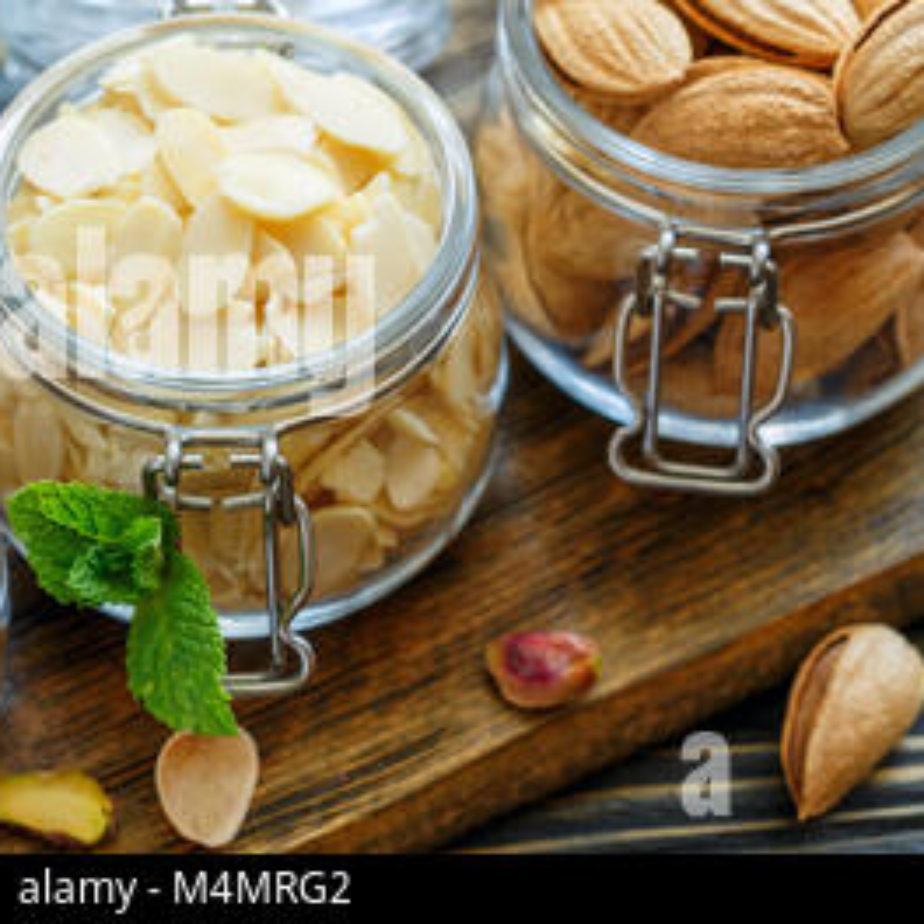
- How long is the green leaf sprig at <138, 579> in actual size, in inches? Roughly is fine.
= 2
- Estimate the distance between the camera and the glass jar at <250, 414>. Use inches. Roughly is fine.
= 16
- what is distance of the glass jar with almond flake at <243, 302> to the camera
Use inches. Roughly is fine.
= 16
